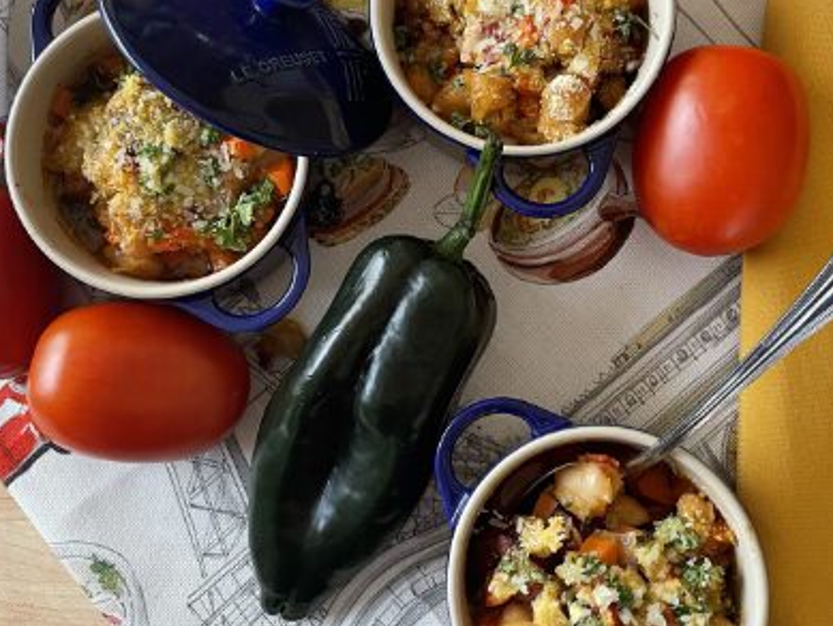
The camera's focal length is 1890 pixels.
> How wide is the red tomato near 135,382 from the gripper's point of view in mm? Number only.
51
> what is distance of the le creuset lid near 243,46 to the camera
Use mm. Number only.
604
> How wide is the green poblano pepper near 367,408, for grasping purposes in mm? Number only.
54
